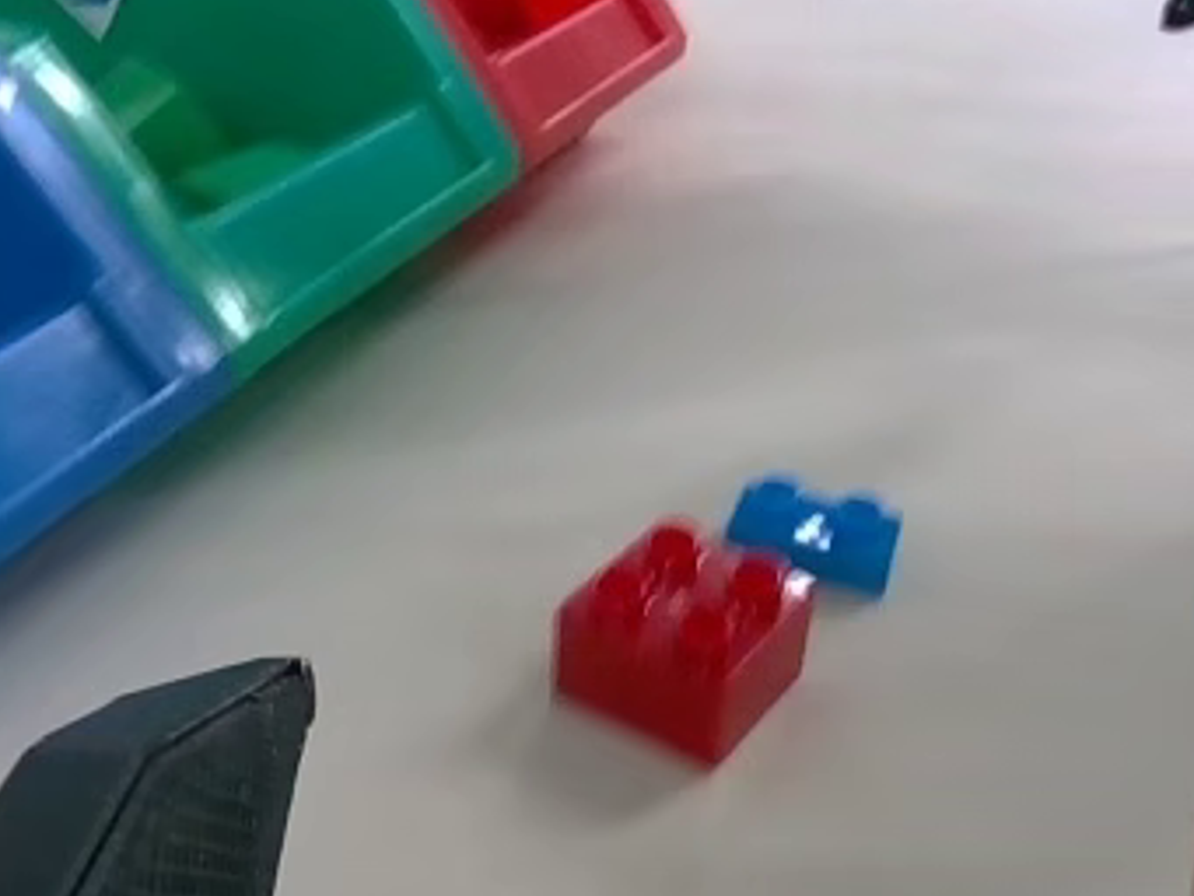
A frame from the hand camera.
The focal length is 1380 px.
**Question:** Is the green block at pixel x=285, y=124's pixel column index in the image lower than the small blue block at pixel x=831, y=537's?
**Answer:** yes

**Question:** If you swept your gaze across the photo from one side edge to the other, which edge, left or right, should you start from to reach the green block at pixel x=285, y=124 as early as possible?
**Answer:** left

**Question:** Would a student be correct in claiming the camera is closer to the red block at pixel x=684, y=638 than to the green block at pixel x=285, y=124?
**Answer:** yes

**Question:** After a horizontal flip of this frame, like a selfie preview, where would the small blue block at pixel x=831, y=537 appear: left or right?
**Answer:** left

